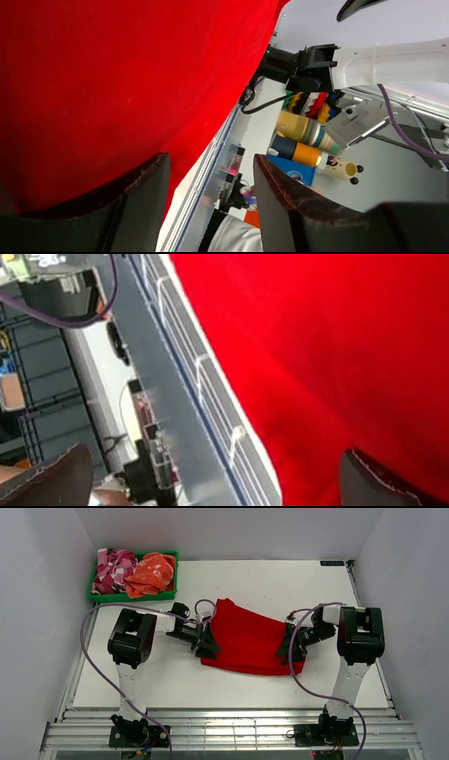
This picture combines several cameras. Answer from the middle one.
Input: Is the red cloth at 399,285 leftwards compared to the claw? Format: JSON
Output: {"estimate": false}
